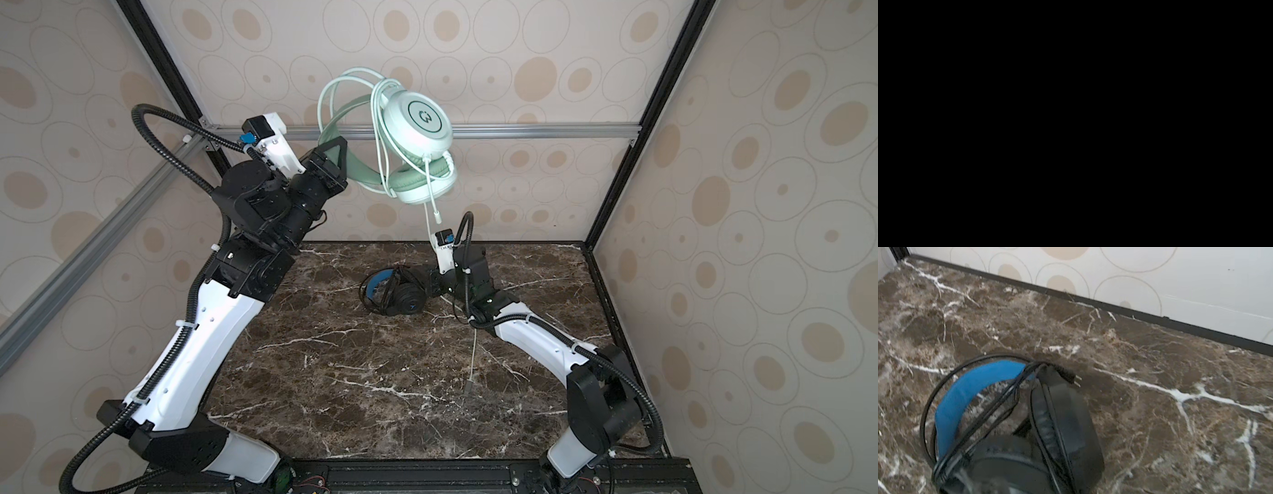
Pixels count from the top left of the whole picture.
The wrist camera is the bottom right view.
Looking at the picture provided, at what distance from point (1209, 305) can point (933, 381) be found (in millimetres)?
401

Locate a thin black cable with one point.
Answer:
[974,423]

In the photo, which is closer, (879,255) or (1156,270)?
(1156,270)

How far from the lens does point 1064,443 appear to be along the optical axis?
27.9 cm

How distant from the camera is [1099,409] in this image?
402mm

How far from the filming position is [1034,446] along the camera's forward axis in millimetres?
276

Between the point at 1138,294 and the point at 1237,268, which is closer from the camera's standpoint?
the point at 1237,268

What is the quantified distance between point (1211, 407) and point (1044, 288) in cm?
29.3

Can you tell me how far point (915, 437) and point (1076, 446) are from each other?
0.753ft

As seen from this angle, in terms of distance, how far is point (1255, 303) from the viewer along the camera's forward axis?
0.449 m

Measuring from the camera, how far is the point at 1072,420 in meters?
0.285

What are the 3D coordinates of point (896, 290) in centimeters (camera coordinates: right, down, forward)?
(-36.7, -15.1, 54.8)

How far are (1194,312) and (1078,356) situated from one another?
0.575 ft

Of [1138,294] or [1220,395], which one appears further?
[1138,294]

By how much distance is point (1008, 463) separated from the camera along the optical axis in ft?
0.860

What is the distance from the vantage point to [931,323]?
0.492 meters

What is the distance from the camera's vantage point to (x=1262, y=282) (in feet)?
1.395

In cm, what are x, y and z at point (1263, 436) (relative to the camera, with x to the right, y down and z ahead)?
(18.0, 5.7, 38.7)
